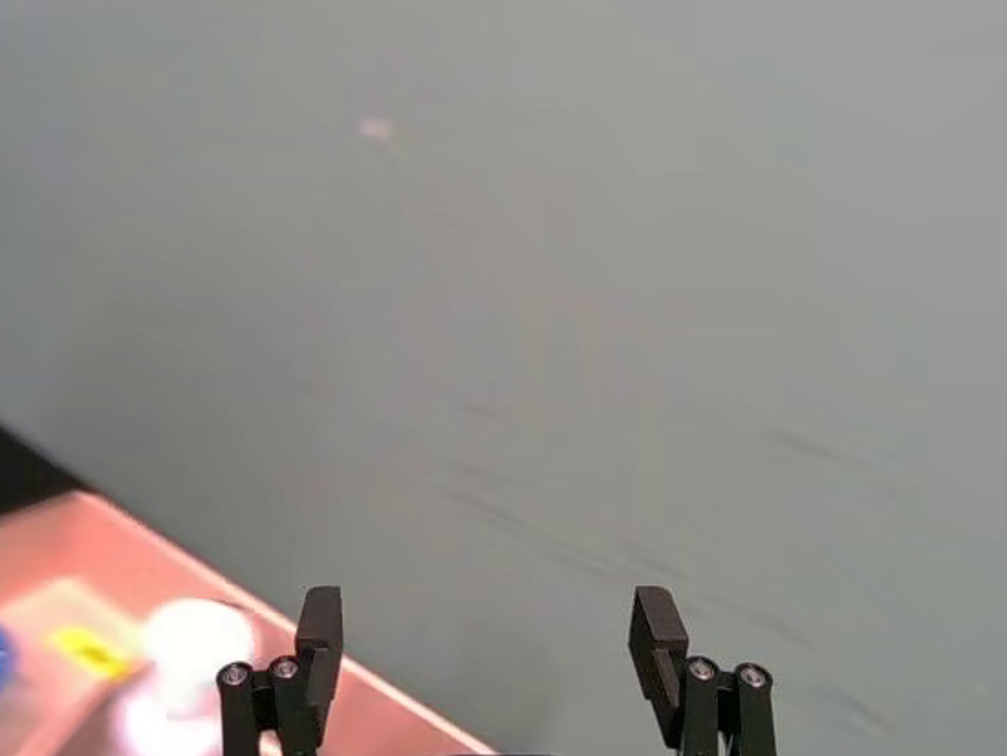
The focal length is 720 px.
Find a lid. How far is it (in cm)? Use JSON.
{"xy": [193, 636], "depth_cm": 25.2}
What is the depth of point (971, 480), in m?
0.36
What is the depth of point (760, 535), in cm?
40.9
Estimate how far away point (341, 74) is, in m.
0.46
